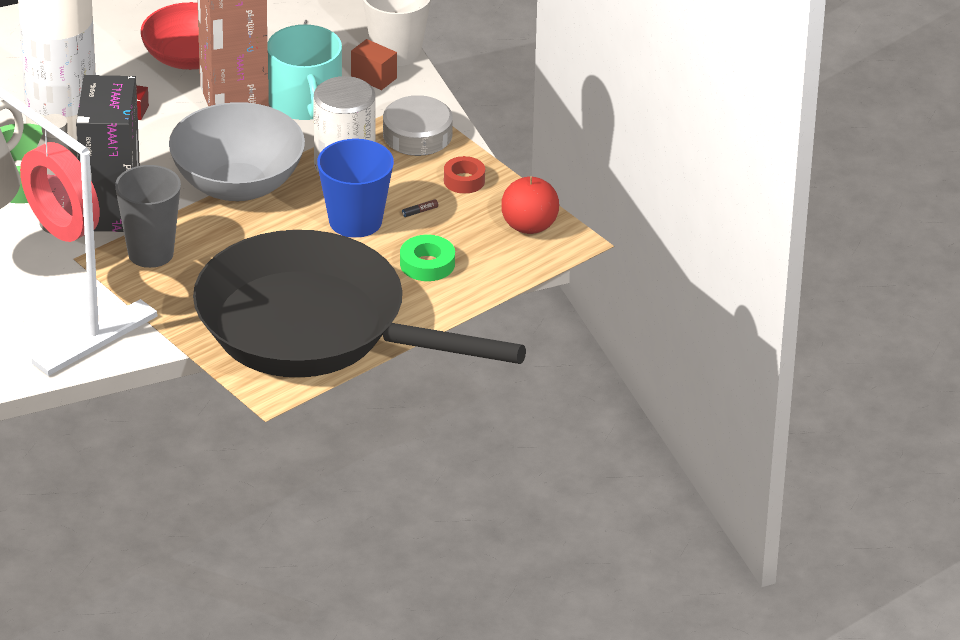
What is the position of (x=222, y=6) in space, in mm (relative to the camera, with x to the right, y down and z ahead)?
(-310, -377, 4912)

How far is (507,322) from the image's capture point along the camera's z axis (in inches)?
223.24

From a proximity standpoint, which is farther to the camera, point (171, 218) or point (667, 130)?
point (667, 130)

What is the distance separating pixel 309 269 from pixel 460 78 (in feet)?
4.557

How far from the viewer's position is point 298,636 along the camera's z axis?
203.68 inches

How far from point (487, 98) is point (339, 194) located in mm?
1321

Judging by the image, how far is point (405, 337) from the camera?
462.2 cm

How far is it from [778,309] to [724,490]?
39.8 cm

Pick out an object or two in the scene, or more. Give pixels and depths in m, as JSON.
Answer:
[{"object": "mug", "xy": [301, 67], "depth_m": 4.965}, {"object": "cup", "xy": [355, 185], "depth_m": 4.767}]

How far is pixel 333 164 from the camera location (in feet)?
15.869

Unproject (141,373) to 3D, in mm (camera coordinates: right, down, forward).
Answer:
(-385, 61, 4645)

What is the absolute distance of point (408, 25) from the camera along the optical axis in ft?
16.594

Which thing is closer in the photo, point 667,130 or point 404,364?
point 667,130

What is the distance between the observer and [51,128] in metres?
4.530

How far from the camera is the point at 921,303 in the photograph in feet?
18.763

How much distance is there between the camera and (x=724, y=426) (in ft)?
17.233

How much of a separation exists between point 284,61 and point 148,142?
210 millimetres
